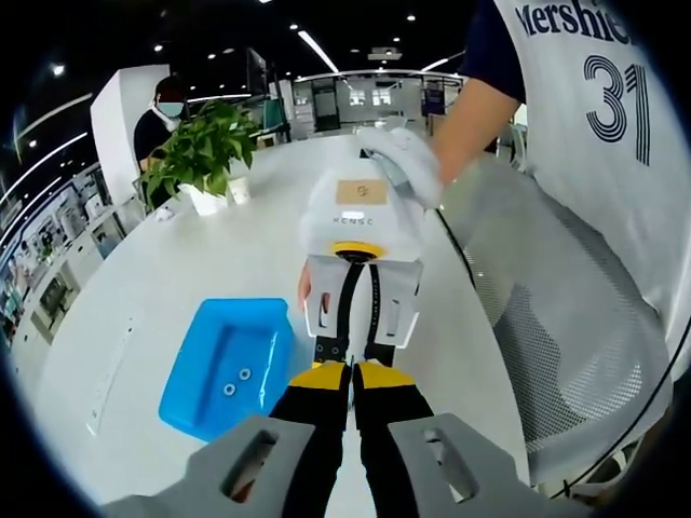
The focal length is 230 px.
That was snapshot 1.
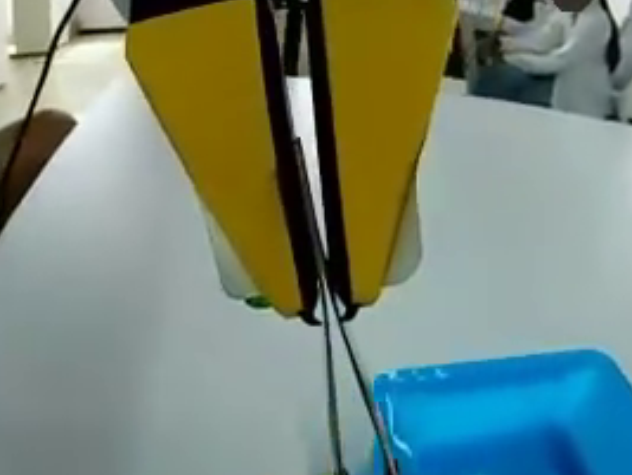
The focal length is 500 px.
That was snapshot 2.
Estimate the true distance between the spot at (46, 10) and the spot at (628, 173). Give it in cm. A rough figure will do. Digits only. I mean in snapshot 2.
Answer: 388
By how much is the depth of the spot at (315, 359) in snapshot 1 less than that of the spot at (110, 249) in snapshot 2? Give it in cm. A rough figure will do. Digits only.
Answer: 16
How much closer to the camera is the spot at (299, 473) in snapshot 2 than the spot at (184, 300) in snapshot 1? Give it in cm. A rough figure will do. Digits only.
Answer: 12
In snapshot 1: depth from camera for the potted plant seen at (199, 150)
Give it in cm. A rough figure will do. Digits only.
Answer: 42
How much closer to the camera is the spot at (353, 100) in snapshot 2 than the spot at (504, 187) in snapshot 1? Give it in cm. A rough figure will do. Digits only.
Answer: 22
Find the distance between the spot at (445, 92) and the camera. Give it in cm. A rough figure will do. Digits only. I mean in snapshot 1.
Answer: 423
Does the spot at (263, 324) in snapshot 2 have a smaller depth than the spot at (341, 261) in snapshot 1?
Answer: no
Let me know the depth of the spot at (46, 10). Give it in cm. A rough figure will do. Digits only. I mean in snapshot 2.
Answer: 309
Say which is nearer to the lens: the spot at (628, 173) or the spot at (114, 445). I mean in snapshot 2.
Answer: spot at (114, 445)
